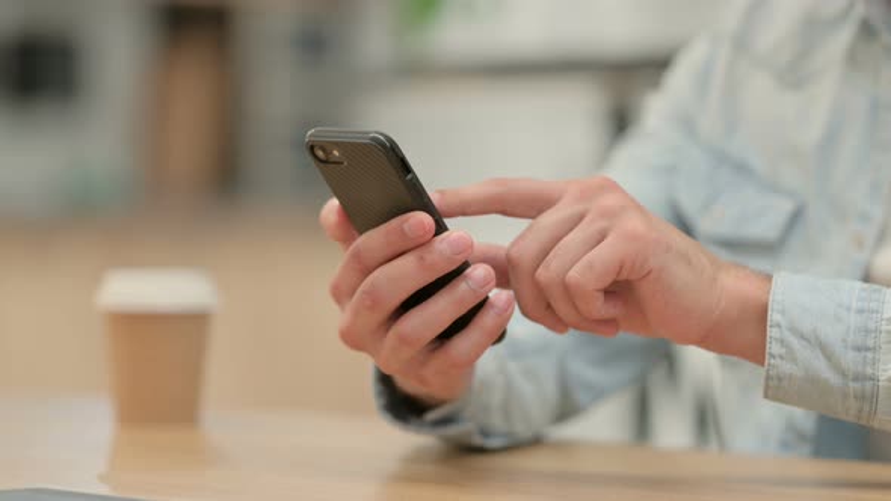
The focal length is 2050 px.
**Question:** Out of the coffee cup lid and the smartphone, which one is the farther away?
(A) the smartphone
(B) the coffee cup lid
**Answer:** B

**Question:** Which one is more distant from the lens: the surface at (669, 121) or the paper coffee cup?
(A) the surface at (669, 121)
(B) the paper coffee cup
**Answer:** A

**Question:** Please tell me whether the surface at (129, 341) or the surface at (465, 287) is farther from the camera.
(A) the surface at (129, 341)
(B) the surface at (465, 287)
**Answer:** A

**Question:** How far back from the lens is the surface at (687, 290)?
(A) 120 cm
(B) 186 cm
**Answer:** A

